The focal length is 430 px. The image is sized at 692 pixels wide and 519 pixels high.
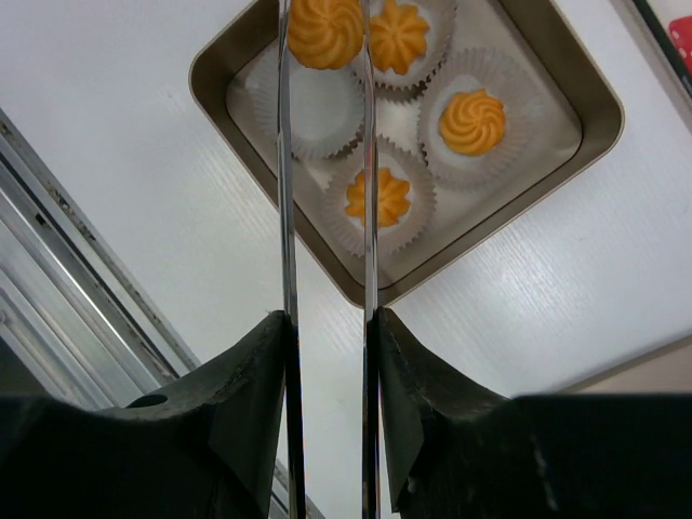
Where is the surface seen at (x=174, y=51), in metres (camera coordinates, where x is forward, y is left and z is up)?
(0.299, 0.122, 0.149)

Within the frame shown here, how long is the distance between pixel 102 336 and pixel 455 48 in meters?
0.35

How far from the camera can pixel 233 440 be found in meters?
0.07

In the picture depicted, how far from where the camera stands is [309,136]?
29.0cm

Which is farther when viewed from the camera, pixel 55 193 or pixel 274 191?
pixel 55 193

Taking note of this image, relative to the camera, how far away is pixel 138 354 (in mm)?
350

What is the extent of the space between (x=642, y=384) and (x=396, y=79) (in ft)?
0.88

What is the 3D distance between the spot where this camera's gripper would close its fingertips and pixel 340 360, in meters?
0.19

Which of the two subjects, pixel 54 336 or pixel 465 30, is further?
pixel 54 336

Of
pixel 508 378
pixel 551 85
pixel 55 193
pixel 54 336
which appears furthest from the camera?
pixel 54 336

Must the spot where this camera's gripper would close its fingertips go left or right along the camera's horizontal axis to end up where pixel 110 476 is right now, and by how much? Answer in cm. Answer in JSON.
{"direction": "left", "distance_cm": 1.7}

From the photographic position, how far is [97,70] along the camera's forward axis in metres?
0.31

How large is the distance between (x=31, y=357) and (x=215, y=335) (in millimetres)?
169

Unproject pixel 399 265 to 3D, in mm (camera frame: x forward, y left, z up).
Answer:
(305, -37, -2)

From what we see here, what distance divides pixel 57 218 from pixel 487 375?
0.35 m

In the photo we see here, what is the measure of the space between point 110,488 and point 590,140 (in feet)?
0.97

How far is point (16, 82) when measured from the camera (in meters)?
0.32

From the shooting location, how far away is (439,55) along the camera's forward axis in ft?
0.89

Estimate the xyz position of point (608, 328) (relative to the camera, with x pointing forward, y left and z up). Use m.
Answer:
(0.295, -0.181, -0.046)

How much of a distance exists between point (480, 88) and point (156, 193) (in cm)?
24.2

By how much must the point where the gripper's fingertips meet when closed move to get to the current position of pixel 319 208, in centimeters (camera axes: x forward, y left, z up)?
(15.9, 1.5, 5.8)

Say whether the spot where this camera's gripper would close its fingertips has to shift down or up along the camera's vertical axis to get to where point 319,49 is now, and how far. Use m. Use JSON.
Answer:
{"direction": "up", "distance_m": 0.120}

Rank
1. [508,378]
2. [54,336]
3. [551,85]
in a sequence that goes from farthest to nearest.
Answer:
[54,336], [508,378], [551,85]

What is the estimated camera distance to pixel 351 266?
310 millimetres

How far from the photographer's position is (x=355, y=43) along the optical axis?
0.20 metres

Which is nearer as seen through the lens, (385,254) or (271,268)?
(385,254)

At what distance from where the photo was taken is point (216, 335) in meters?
0.34
